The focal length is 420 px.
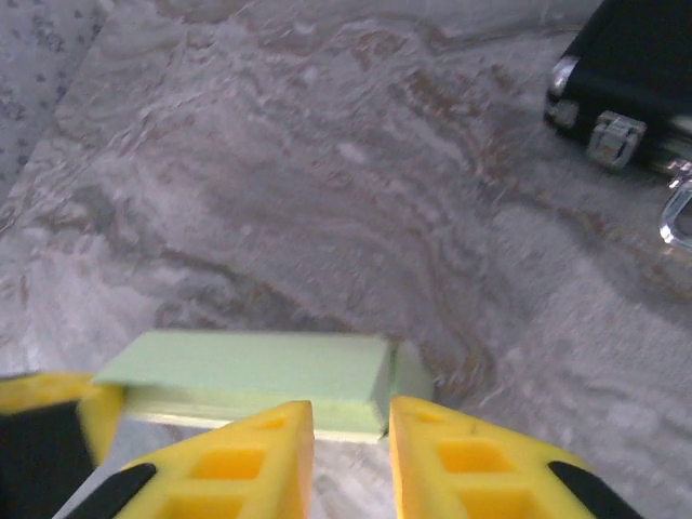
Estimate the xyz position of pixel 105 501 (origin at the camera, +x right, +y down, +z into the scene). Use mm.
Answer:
(-33, 32, 56)

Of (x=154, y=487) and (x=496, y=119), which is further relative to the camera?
(x=496, y=119)

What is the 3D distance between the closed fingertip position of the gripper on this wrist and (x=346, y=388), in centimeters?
8.3

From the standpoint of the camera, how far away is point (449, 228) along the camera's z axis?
0.312 metres

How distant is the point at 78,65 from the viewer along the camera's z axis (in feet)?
2.008

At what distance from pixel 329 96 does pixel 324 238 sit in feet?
0.484

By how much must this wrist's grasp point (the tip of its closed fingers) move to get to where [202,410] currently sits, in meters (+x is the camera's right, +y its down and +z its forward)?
(-0.072, 0.038, 0.112)

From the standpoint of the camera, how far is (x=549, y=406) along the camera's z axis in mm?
251

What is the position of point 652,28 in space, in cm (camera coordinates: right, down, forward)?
(17.9, -13.6, 24.6)

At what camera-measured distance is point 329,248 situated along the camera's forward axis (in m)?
0.339

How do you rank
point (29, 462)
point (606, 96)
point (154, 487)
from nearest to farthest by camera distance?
point (154, 487)
point (29, 462)
point (606, 96)

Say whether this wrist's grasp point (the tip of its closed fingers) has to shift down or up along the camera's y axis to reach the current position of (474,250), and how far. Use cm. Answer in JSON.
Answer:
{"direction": "up", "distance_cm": 4.2}

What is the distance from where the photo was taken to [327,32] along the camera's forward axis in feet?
1.419

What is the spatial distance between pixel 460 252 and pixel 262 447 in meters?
0.254

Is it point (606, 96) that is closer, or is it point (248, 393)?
point (248, 393)

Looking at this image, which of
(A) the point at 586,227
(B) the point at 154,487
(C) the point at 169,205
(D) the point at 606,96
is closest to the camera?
(B) the point at 154,487

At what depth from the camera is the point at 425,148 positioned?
0.344 m

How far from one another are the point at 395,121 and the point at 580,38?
0.147 m

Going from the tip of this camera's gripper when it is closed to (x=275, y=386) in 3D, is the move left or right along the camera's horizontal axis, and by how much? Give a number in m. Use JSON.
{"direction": "left", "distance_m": 0.033}

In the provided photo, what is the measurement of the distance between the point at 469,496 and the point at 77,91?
66.6 centimetres

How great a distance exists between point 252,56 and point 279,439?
0.470 metres

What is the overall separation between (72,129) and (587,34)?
55.5 centimetres

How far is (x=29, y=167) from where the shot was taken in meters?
0.521

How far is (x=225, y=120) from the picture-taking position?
1.421 ft

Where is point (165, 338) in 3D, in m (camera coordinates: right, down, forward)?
(-0.099, 0.043, 0.229)

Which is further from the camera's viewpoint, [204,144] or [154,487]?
[204,144]

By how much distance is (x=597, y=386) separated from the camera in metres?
0.246
